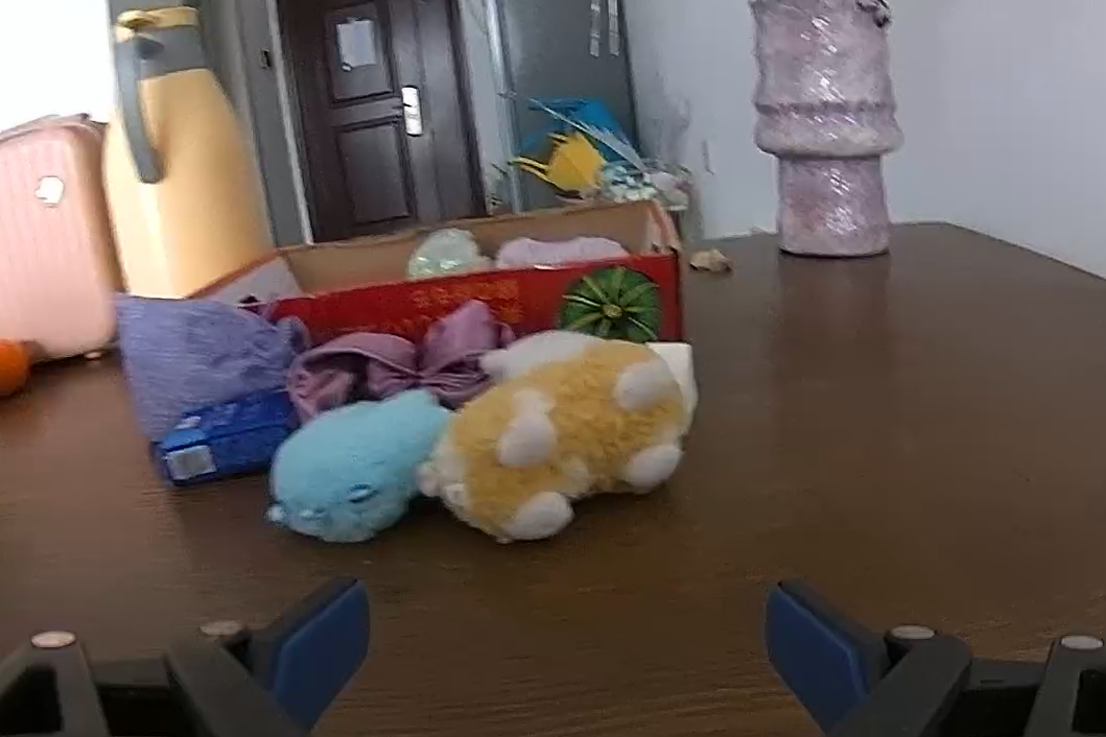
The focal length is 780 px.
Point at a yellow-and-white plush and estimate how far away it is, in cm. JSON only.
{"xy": [569, 436], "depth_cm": 28.5}
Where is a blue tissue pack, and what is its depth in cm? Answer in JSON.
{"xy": [224, 436], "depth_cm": 36.9}
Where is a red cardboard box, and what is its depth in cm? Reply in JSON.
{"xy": [489, 289], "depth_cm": 42.0}
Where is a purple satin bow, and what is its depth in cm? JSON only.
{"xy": [406, 353], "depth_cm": 39.8}
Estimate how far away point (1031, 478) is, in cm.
28.0
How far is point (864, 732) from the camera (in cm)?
7.3
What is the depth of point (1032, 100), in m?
0.602
